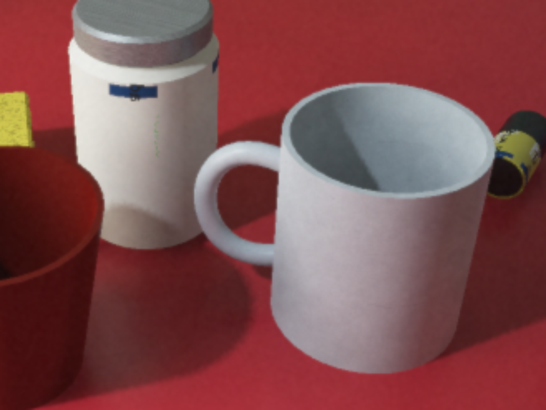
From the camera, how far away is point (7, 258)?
429mm

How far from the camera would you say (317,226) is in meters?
0.39

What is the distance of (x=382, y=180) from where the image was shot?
1.525 ft

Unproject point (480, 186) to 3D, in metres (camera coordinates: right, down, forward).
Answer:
(0.078, -0.007, 0.390)

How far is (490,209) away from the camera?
52.4 cm

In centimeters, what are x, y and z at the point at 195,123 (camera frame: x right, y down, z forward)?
(-3.5, -3.7, 44.4)

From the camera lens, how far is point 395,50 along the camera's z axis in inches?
25.76

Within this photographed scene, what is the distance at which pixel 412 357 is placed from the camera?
0.43 metres

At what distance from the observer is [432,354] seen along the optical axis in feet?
1.43

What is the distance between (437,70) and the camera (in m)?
0.64

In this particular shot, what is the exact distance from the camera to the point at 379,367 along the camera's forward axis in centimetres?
42.7

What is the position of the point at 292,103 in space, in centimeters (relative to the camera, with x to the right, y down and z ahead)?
(1.1, -6.1, 59.8)
